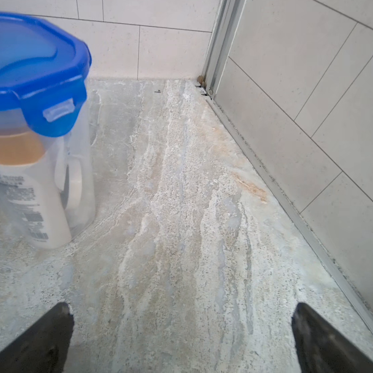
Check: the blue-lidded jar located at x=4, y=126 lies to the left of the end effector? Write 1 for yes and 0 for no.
1
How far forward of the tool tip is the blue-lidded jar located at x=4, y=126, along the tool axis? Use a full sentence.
Along the tool axis, the blue-lidded jar located at x=4, y=126 sits beyond the tool tip by 1.8 in.
